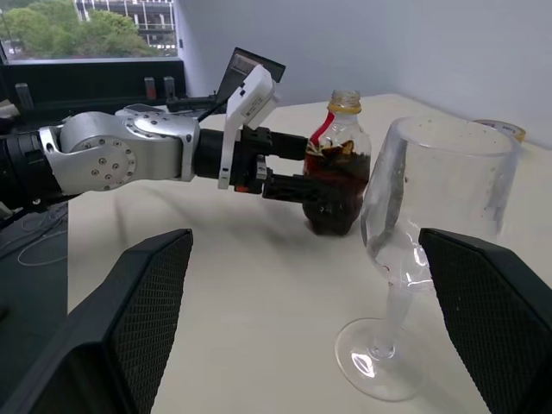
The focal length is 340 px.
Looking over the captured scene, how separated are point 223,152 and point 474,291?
250mm

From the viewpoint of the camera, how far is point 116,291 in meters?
0.064

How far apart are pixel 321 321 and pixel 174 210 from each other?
21.2 cm

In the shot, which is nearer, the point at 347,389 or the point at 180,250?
the point at 180,250

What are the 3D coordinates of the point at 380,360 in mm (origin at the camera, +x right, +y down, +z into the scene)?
(78, 110, 241)

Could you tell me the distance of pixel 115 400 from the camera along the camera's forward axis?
0.061m

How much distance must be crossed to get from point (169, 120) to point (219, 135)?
0.153 feet

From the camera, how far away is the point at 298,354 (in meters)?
0.244

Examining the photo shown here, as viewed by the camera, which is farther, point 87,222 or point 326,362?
point 87,222

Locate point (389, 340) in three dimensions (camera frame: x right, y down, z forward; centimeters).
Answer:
(8.8, 10.0, 25.1)

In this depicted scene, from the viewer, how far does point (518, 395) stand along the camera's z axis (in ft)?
0.210

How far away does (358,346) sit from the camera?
0.821ft

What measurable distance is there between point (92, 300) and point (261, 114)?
0.247 m

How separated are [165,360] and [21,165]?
0.848 feet

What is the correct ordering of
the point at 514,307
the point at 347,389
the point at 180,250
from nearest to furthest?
the point at 514,307 → the point at 180,250 → the point at 347,389

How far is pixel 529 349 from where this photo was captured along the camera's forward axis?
0.061 meters

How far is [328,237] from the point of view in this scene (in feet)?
1.173

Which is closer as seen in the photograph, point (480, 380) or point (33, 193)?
point (480, 380)

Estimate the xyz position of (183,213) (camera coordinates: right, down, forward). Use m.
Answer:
(-0.100, 0.009, 0.389)

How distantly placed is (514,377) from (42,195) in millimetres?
320

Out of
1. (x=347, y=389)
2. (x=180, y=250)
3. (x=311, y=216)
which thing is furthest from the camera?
(x=311, y=216)

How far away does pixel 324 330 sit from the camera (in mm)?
261

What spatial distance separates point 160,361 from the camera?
76 mm
